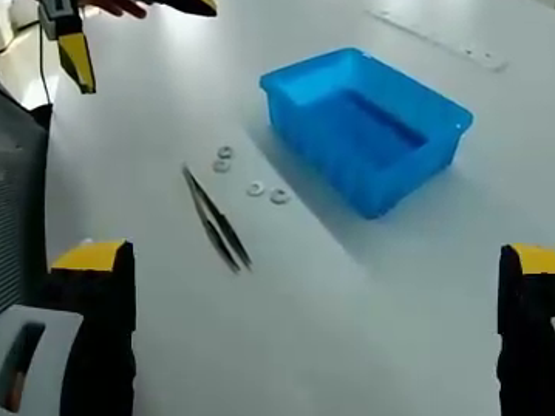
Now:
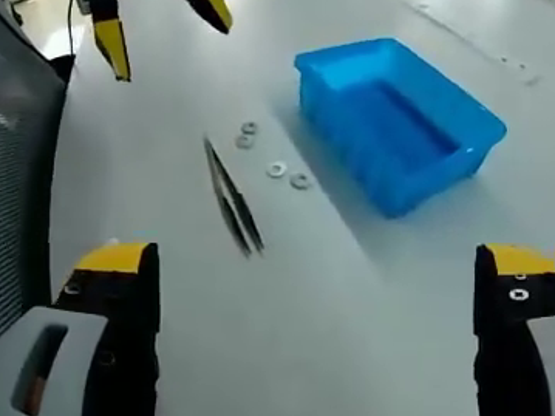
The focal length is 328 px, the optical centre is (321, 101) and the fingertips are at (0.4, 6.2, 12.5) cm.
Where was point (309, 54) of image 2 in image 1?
[274, 74]
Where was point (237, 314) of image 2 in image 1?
[232, 328]
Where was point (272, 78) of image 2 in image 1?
[243, 101]
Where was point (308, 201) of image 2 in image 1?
[289, 214]
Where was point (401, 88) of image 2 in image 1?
[367, 94]
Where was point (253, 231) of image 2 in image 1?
[239, 248]
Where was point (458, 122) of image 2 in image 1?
[425, 118]
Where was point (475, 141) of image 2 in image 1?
[443, 133]
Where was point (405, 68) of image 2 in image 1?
[369, 75]
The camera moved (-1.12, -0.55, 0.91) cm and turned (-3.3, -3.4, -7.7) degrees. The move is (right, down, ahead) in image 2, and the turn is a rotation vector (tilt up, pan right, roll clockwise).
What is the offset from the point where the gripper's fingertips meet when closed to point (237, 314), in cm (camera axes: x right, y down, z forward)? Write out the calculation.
In image 1: (232, 328)
Lens distortion: too large to triangulate
Depth by eye ≈ 16.3 cm
Right of the camera ≈ -5.1 cm
Down from the camera ≈ 12.9 cm
From the fingertips = (right, down, depth) − fingertips = (-5.1, 12.9, 16.3) − (0.4, 6.2, 12.5) = (-5.5, 6.7, 3.8) cm
Is that point where the fingertips would close? no
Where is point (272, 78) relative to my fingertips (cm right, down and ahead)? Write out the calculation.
In image 1: (243, 101)
Lens distortion: small
Corrected for the turn = (243, 101) rotated by (3.3, 3.4, 7.7) degrees = (265, 73)
Disparity in x = 265 − 272 = -7 px, too small to triangulate
Depth by eye ≈ 36.3 cm
Right of the camera ≈ -5.4 cm
Down from the camera ≈ -2.7 cm
From the fingertips = (right, down, depth) − fingertips = (-5.4, -2.7, 36.3) − (0.4, 6.2, 12.5) = (-5.8, -8.9, 23.8) cm
Is that point where the fingertips would close? no
